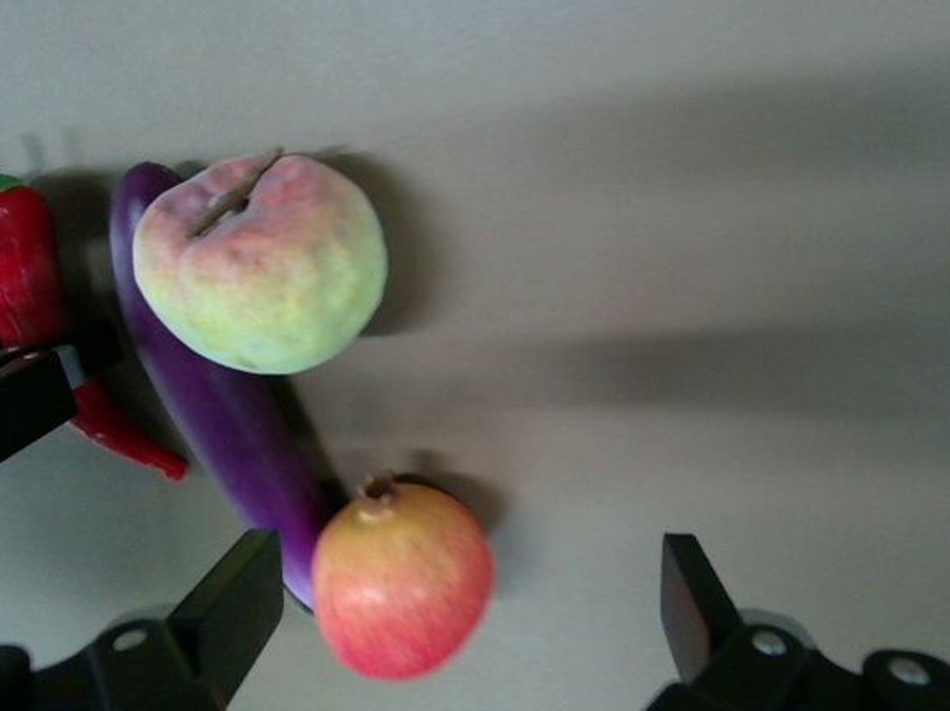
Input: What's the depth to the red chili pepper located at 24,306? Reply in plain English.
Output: The estimated depth of the red chili pepper located at 24,306 from the camera is 27.1 cm.
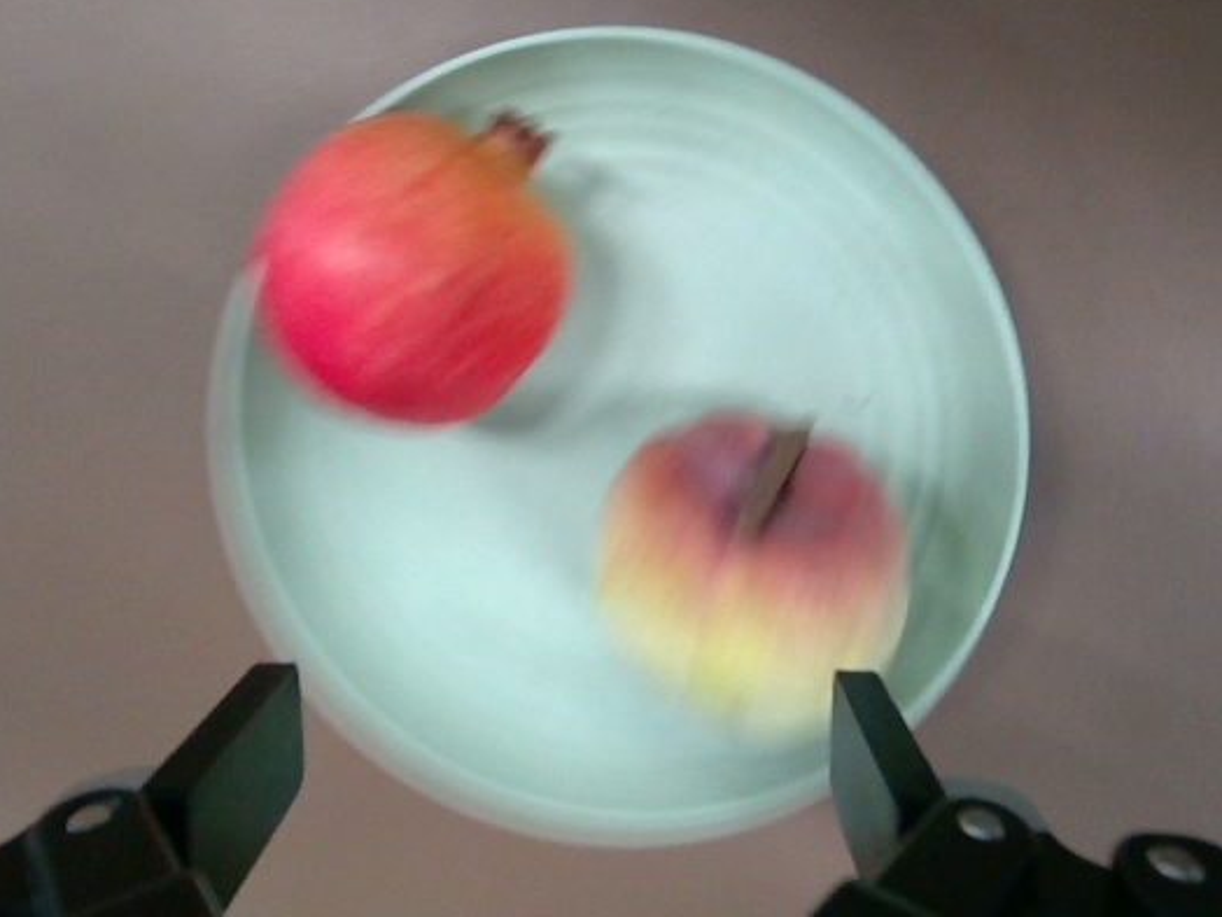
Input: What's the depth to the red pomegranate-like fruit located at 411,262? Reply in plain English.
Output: The estimated depth of the red pomegranate-like fruit located at 411,262 from the camera is 20.2 cm.
